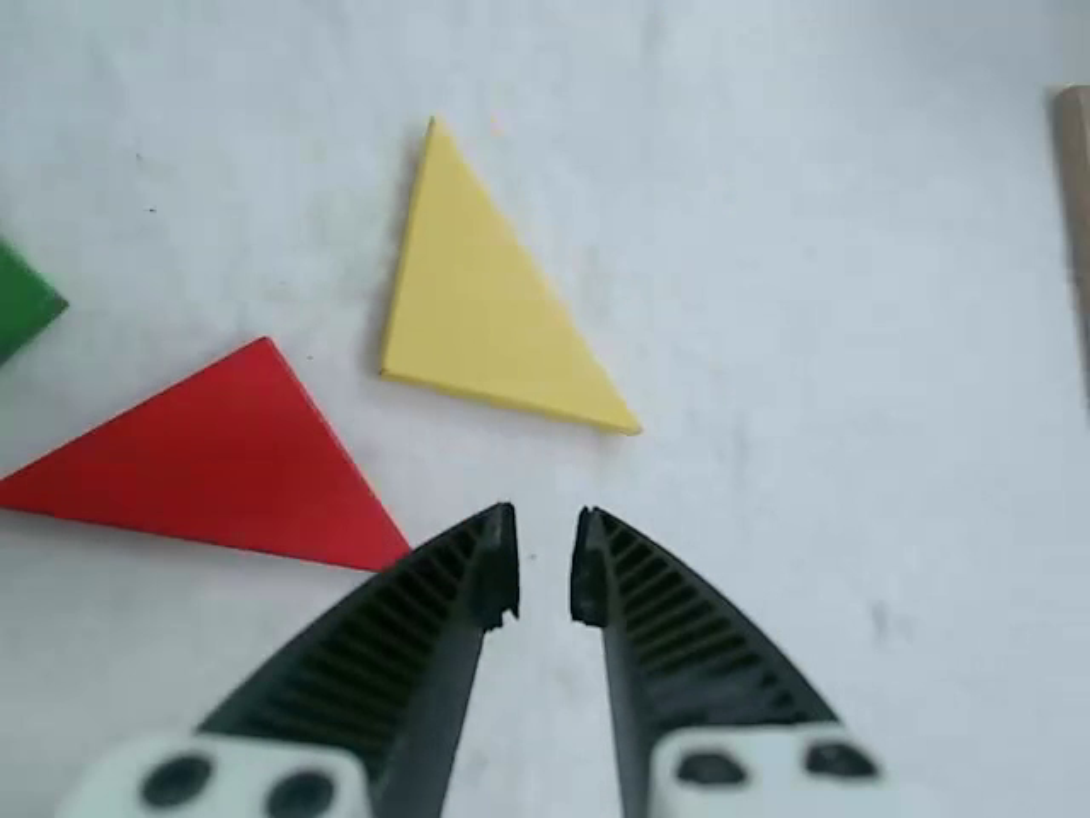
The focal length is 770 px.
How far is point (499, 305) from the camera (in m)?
0.193
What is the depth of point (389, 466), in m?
0.191
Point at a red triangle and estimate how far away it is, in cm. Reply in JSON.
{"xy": [222, 459], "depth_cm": 17.0}
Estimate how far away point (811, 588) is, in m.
0.225
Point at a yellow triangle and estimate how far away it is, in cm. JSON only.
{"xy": [487, 305], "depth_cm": 19.2}
